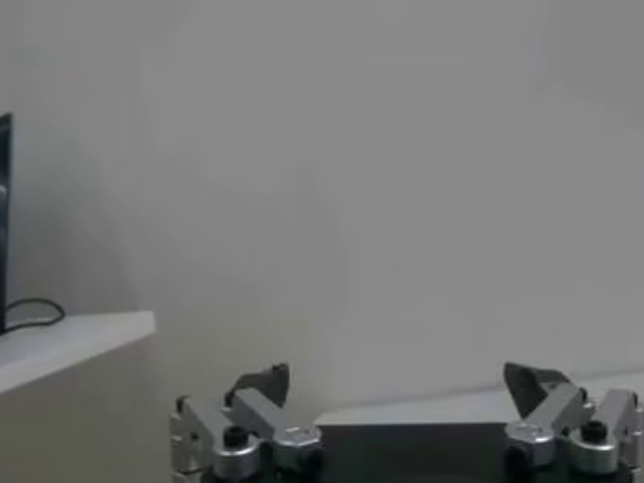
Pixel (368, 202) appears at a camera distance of 68.3 cm.
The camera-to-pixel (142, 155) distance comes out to 77.8 cm.
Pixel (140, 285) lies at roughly 80.8 cm from the camera.
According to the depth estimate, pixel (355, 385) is 72.5 cm from the camera.
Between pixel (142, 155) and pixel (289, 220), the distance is 23.5 cm.
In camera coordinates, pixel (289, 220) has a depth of 72.1 cm.
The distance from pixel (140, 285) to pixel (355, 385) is 34.4 cm.
